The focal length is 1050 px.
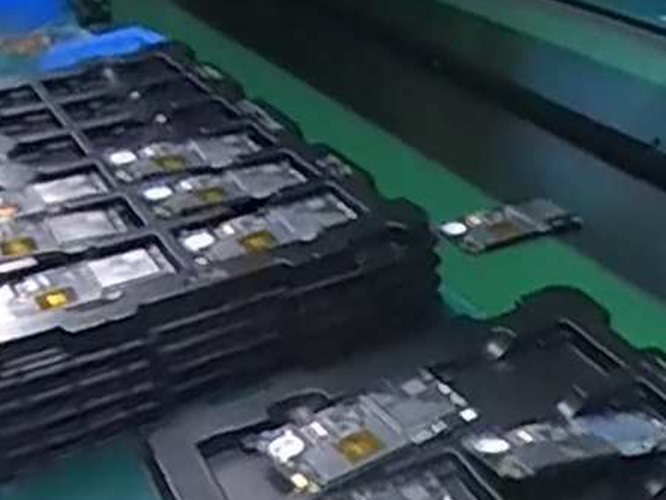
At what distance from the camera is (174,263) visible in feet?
2.436

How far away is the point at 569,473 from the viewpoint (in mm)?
575

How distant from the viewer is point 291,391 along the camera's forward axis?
27.16 inches

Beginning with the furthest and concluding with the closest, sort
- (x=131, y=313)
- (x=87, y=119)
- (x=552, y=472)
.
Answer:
(x=87, y=119), (x=131, y=313), (x=552, y=472)

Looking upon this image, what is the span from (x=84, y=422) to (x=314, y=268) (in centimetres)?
17.9

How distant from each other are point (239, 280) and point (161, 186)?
17.1cm

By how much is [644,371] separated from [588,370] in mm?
39

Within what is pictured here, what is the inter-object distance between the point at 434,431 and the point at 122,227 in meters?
0.292

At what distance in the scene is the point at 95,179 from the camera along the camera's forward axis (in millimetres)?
882

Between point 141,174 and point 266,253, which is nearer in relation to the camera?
point 266,253

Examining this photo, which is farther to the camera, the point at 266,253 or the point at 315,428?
the point at 266,253

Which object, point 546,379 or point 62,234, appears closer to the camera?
point 546,379

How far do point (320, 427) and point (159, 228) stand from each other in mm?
211

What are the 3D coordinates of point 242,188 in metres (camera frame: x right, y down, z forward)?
(-0.071, -0.049, 0.840)

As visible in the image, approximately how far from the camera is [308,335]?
71.5 centimetres

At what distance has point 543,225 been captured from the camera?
964 mm

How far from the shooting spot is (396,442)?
61.2 cm

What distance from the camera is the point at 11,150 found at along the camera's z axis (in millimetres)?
958

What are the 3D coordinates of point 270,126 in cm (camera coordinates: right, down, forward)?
(-5.4, -10.8, 93.3)

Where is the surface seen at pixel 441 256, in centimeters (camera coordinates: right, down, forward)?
(7.8, 0.4, 74.9)

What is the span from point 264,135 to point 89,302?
0.295 metres

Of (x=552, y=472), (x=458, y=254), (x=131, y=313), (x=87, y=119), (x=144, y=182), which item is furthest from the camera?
(x=87, y=119)

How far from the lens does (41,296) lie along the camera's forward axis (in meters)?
0.704
